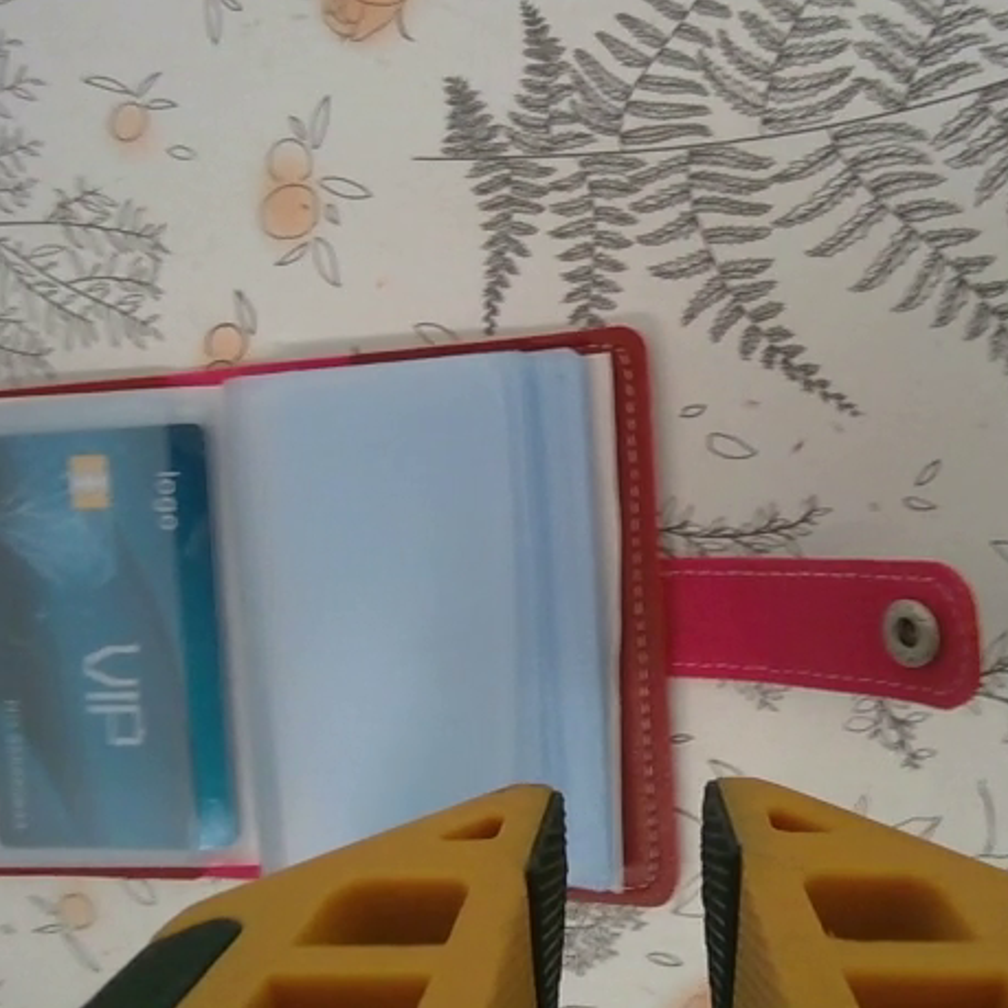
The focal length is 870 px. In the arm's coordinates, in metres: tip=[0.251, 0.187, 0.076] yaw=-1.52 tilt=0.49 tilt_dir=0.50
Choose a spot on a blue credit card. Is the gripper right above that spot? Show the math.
Blue credit card: pixel (102, 635)
Where the gripper would land: (716, 692)
Offset right in the image ~ -0.124 m
Offset up in the image ~ 0.008 m
Image right, in the arm's axes = (cos(yaw), sin(yaw)) = (cos(-1.52), sin(-1.52)) = (0.051, -0.999)
Image up, in the arm's axes = (-sin(yaw), cos(yaw)) = (0.999, 0.051)
Move = offset right * image right + offset up * image up = -0.124 * (0.051, -0.999) + 0.008 * (0.999, 0.051) = (0.002, 0.124) m
New position = tip + move = (0.251, 0.187) + (0.002, 0.124) = (0.253, 0.311) m
Length of the move = sqrt(0.002**2 + 0.124**2) = 0.124 m
Lined up (within 0.02 m)? 0.124 >= 0.02, so no
